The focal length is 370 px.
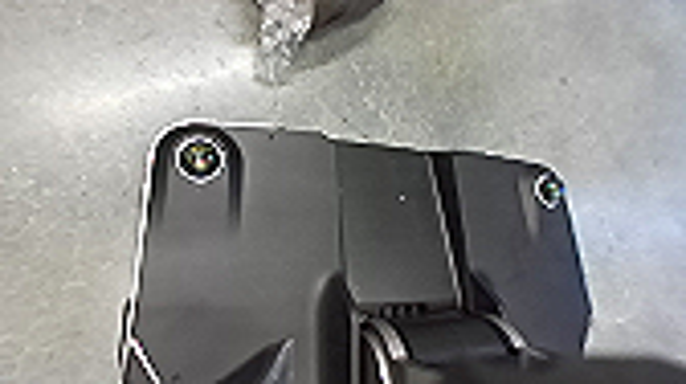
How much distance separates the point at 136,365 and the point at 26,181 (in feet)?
1.525

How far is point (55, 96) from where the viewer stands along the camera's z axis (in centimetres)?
66.0

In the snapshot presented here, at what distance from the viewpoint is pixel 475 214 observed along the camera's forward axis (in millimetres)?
563

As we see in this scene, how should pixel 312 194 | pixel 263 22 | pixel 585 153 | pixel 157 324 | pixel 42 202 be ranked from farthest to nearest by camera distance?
pixel 585 153, pixel 263 22, pixel 42 202, pixel 312 194, pixel 157 324

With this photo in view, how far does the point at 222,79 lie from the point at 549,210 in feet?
2.170

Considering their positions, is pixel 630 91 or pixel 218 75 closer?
pixel 218 75

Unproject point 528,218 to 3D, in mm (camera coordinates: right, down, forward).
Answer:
(300, 43, 599)

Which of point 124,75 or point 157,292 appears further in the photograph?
point 124,75

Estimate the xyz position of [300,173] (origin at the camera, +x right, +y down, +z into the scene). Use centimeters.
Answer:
(-5.5, -2.4, 47.6)

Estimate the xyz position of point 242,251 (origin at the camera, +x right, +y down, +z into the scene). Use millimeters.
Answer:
(-115, 68, 426)

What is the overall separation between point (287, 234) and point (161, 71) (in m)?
0.493

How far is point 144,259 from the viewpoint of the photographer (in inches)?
15.42

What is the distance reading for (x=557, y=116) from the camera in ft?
3.598

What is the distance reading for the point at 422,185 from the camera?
59.1cm

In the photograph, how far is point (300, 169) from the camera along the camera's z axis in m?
0.477

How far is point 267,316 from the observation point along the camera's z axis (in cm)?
41.2

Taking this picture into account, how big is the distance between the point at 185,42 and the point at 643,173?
1380 millimetres

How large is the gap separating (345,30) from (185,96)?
15.85 inches

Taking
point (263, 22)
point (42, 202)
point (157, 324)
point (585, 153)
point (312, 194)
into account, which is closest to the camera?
point (157, 324)

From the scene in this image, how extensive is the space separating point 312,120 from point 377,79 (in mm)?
208

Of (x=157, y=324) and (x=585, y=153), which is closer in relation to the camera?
(x=157, y=324)

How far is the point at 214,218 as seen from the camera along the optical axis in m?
0.424

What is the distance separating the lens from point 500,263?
1.813ft
